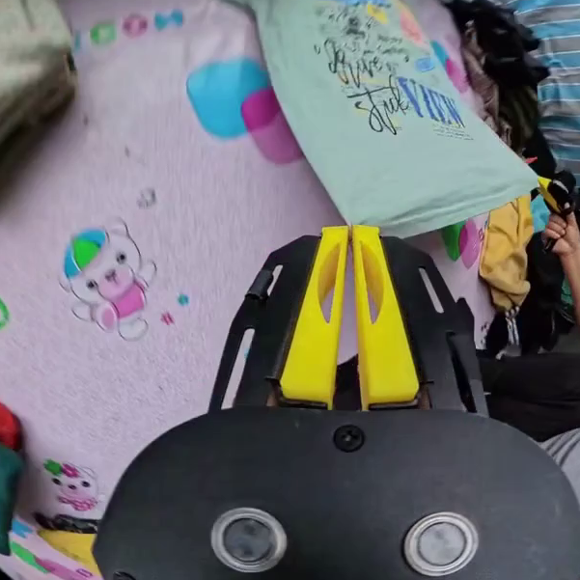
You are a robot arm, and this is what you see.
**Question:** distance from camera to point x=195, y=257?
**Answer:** about 0.372 m

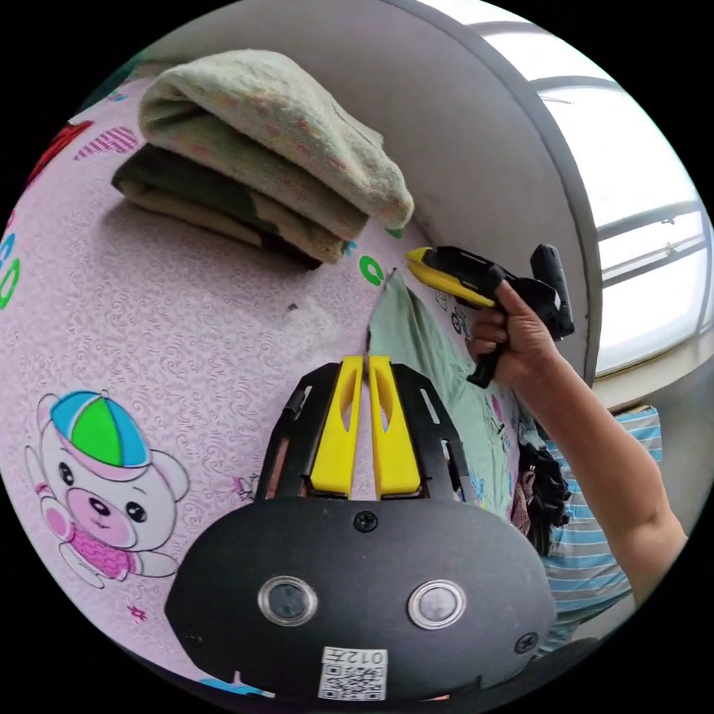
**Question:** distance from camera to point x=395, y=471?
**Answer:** about 0.065 m

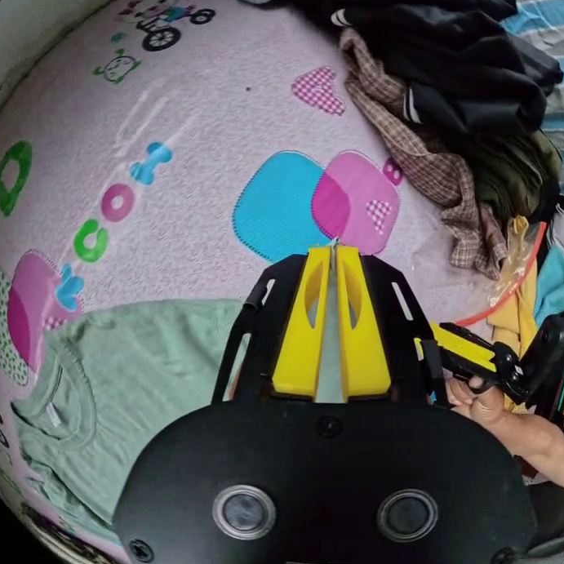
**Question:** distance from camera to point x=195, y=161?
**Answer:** about 0.225 m

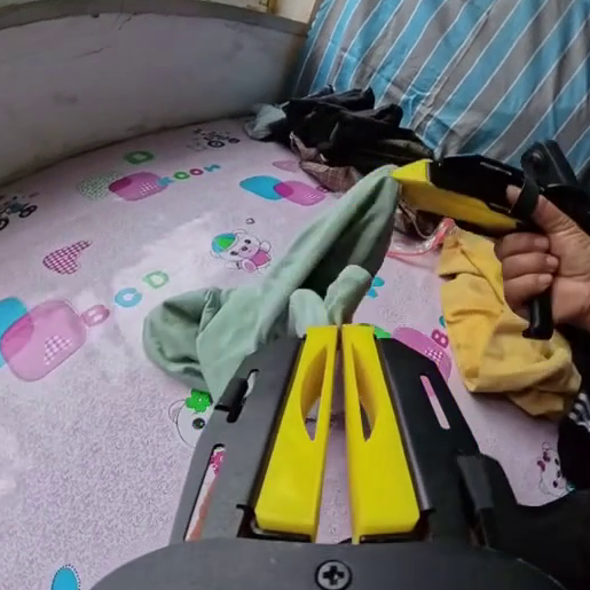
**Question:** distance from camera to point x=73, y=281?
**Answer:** about 0.495 m

